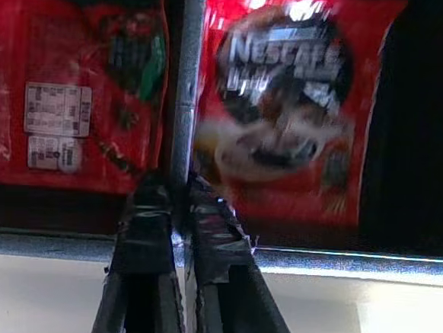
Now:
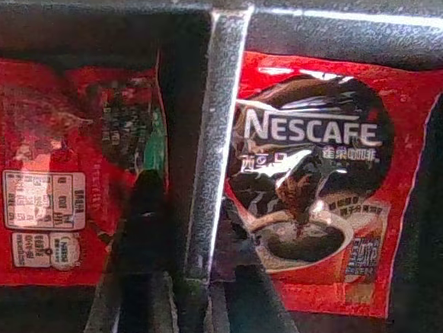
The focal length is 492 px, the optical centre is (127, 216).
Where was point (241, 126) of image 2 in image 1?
[227, 51]
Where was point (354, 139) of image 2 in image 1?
[319, 62]
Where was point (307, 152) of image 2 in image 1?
[282, 70]
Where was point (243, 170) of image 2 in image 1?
[229, 85]
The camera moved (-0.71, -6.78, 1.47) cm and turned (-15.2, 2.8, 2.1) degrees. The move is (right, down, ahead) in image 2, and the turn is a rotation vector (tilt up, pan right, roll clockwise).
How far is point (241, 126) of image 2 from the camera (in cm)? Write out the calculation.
In image 1: (227, 51)
Lens distortion: small
Without the rotation = (227, 51) rotated by (15.2, -2.8, -2.1) degrees = (205, -114)
Shift in y = -114 - 126 = -240 px
Pixels from centre = -114 - 216 = -330 px
Depth = (focal length * move down - pixels from centre * move ahead) / shift = (492 * (-6.78) - (-330) * 1.47) / (-240) = (-3335.76 - (-485.1)) / (-240) = -2850.66 / (-240) = 11.9 cm
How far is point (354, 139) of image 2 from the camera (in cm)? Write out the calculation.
In image 1: (319, 62)
Lens distortion: small
Without the rotation = (319, 62) rotated by (15.2, -2.8, -2.1) degrees = (306, -101)
Shift in y = -101 - 139 = -240 px
Pixels from centre = -101 - 216 = -317 px
Depth = (focal length * move down - pixels from centre * move ahead) / shift = (492 * (-6.78) - (-317) * 1.47) / (-240) = (-3335.76 - (-465.99)) / (-240) = -2869.77 / (-240) = 12.0 cm
